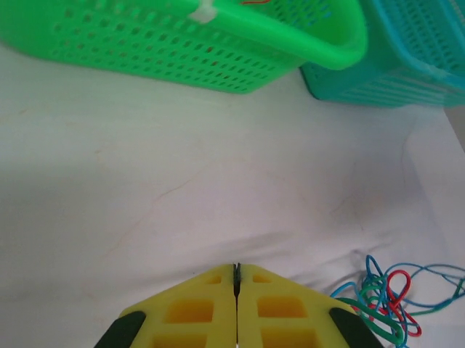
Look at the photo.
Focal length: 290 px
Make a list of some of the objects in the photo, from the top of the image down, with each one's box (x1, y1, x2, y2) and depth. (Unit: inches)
1. green plastic basket: [0, 0, 367, 93], 6.5 in
2. teal plastic basket: [302, 0, 465, 107], 16.1 in
3. red cord: [387, 270, 422, 337], 9.6 in
4. green cord: [359, 276, 387, 304], 10.0 in

